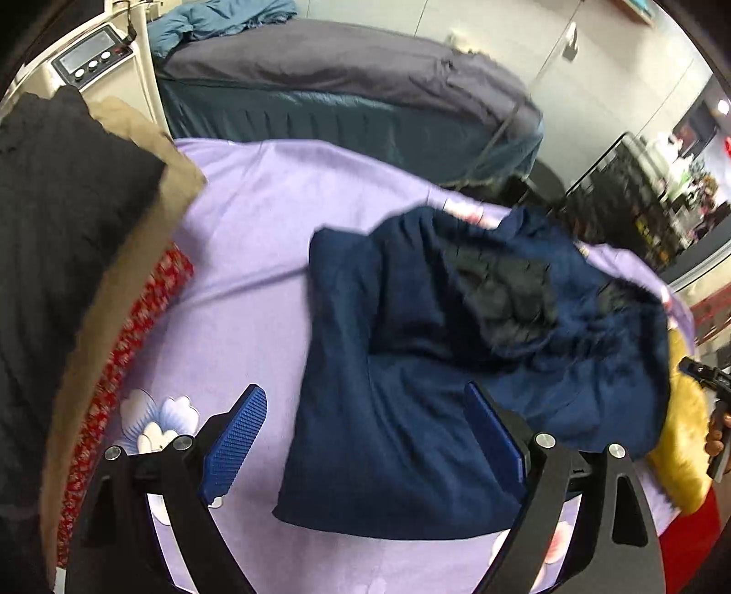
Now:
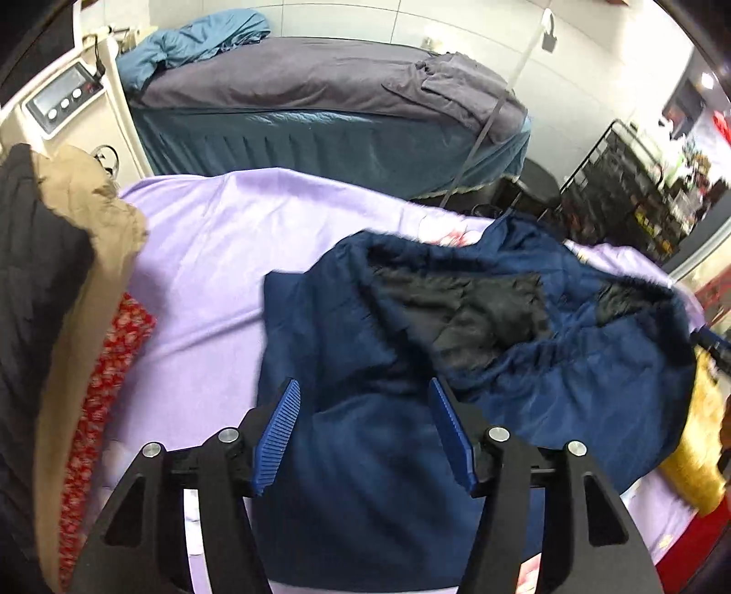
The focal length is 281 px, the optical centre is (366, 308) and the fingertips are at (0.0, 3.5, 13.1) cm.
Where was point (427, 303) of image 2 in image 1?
[463, 270]
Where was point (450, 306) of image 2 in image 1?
[479, 276]
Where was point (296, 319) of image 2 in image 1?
[363, 271]
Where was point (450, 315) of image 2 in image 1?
[477, 283]
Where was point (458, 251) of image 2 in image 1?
[487, 232]
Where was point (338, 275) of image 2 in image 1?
[408, 238]
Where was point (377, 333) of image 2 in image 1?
[434, 294]
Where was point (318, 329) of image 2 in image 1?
[383, 283]
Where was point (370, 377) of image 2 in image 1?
[418, 334]
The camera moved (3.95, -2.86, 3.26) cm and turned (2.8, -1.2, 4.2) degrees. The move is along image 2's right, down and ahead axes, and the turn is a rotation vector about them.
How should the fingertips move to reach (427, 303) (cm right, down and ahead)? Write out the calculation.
Same point in image 1: (463, 270)
Lens distortion: too large to triangulate
Estimated depth ≈ 19.8 cm
Right of the camera = (x - centre x) × depth / focal length = (427 - 366) × 19.8 / 281 = 4.3 cm
Down from the camera = (y - centre y) × depth / focal length = (303 - 308) × 19.8 / 281 = -0.4 cm
From the fingertips = (right, down, depth) - fingertips = (4.3, -0.4, 19.8) - (0.0, 3.5, 13.1) = (4.3, -3.9, 6.7) cm
Is that point where the fingertips would close? no
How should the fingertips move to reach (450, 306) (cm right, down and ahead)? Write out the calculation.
Same point in image 1: (479, 276)
Lens distortion: too large to triangulate
Estimated depth ≈ 20.1 cm
Right of the camera ≈ 6.2 cm
Down from the camera ≈ -0.1 cm
From the fingertips = (right, down, depth) - fingertips = (6.2, -0.1, 20.1) - (0.0, 3.5, 13.1) = (6.2, -3.6, 7.0) cm
Is that point where the fingertips would close? no
